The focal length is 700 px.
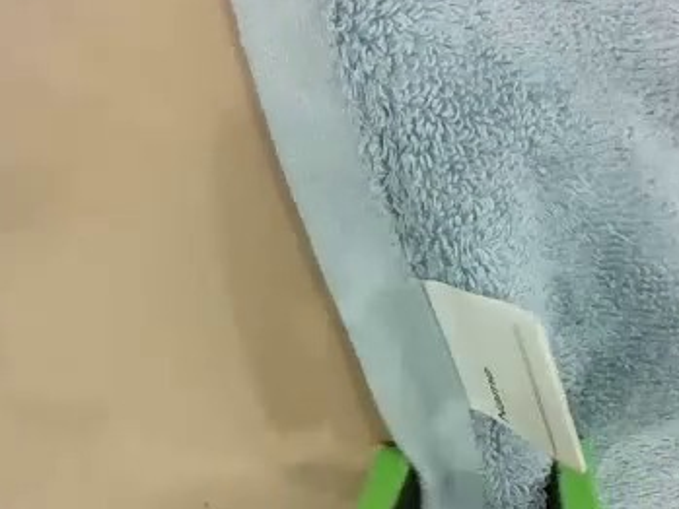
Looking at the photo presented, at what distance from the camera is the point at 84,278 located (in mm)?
143

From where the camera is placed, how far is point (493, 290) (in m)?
0.136

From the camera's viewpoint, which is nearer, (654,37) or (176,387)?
(654,37)

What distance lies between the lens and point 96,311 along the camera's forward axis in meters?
0.145

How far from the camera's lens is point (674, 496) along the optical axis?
152 mm

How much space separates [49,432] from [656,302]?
0.140 m

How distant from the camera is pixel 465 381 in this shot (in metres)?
0.141

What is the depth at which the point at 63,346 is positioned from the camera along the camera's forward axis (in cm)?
14.8

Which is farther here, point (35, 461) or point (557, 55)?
point (35, 461)

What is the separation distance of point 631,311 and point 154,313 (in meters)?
0.099

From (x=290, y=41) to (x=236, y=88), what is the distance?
0.043 feet

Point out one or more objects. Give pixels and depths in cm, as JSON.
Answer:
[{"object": "white label", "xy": [508, 379], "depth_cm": 13.5}]

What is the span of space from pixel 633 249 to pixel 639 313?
0.014 m

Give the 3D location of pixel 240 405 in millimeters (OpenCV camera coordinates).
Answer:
(-22, 32, 150)

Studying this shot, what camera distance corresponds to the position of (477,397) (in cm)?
14.1

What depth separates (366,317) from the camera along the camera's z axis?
0.463ft

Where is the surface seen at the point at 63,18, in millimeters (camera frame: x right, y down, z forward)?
(-55, -46, 126)
